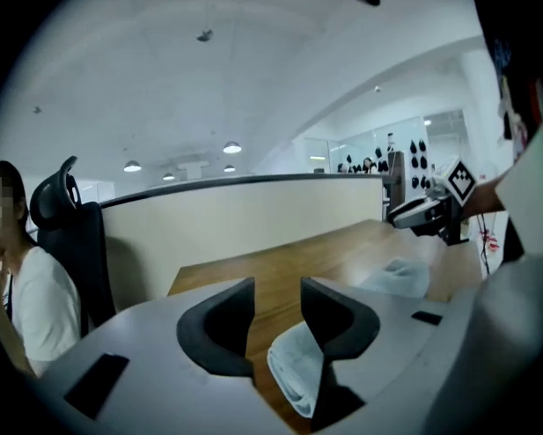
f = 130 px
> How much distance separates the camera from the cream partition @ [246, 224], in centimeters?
47.4 cm or so.
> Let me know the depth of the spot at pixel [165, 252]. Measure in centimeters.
The camera is 38.5 cm from the spot at pixel [165, 252].
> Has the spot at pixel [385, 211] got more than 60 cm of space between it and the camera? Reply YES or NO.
YES
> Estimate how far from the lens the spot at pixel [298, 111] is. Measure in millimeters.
Roughly 2248 mm.
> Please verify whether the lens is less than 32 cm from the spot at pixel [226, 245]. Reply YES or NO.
NO
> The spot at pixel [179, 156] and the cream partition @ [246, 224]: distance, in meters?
I get 5.259 m.
